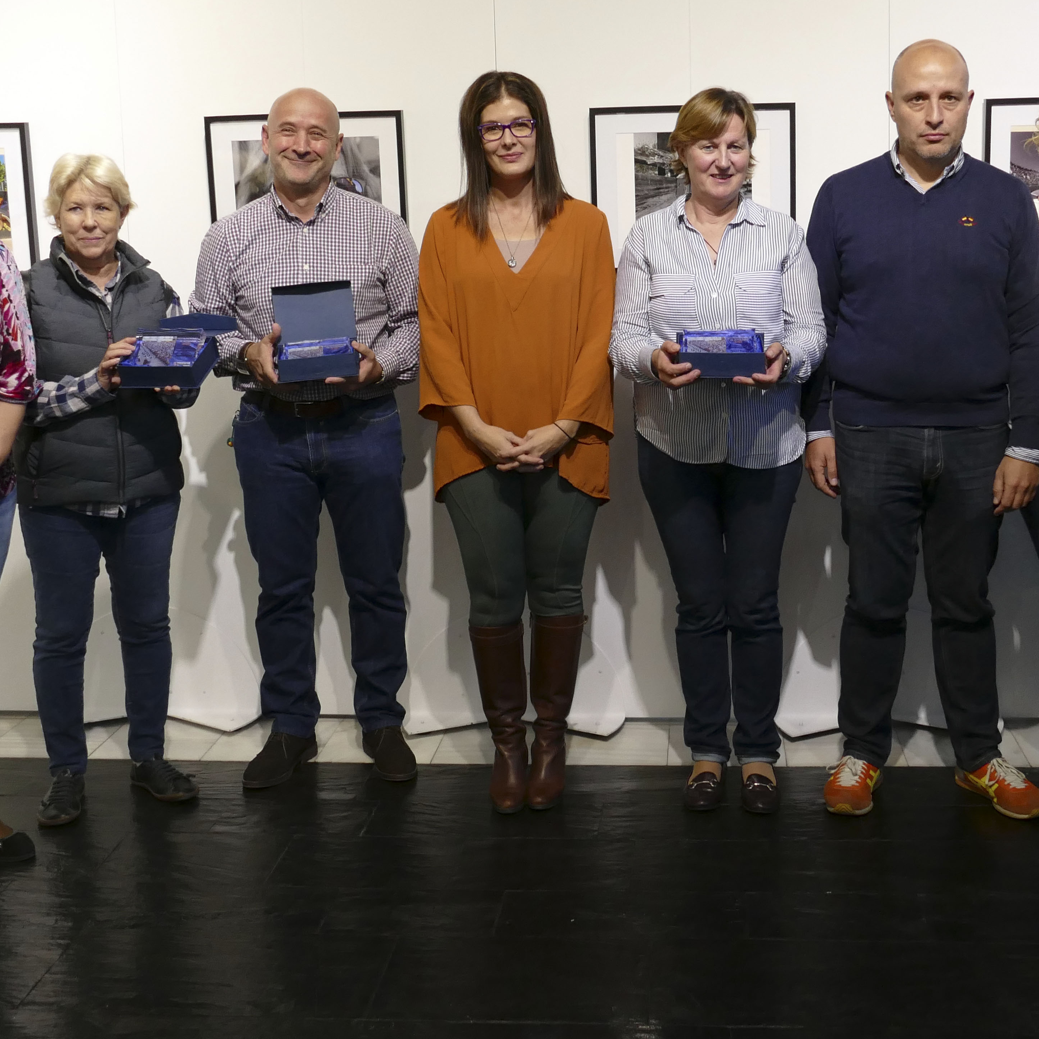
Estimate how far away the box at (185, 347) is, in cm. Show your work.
Edge pixels: (120, 384), (236, 320)
Real span ≈ 29.6 cm
Span in pixels = √((236 - 120)² + (384 - 320)²) = 132 px
Focal length ≈ 1370 px
Distance = focal length × real span / span in pixels = 1370 × 29.6 / 132 = 307.2 cm
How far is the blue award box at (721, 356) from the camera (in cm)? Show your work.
Edge pixels: (678, 355), (764, 352)
Real span ≈ 18.2 cm
Span in pixels = √((764 - 678)² + (355 - 352)²) = 86 px
Distance = focal length × real span / span in pixels = 1370 × 18.2 / 86 = 289.9 cm
